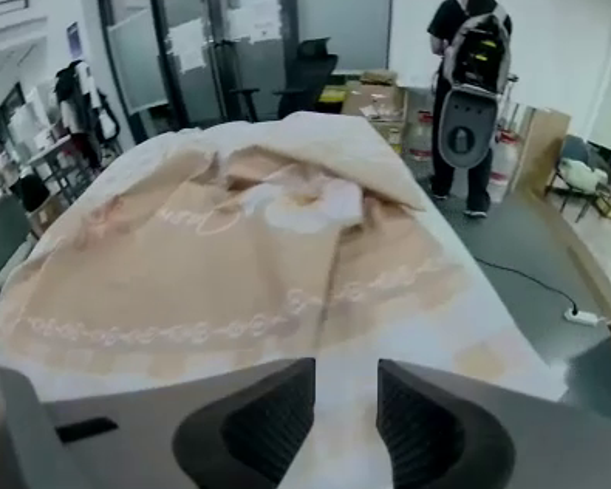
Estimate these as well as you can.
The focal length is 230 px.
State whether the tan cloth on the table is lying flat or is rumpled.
Rumpled and partly folded over
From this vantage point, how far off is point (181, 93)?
260 centimetres, roughly.
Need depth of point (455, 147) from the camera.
Estimated at 115 centimetres.
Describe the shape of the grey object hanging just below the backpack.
A rounded oval
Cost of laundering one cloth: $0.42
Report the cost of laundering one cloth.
Laundering one cloth costs $0.42.
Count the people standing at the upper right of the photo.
There is one person standing there.
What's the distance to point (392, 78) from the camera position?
163 centimetres.
